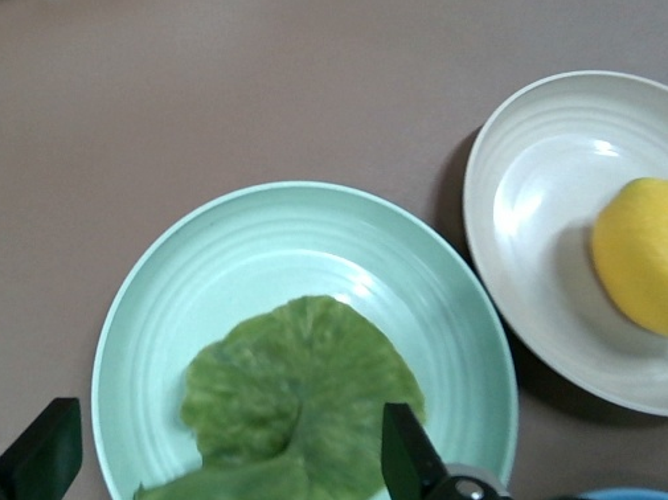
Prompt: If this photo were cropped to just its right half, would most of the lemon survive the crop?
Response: yes

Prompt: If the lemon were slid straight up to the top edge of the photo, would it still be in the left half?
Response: no

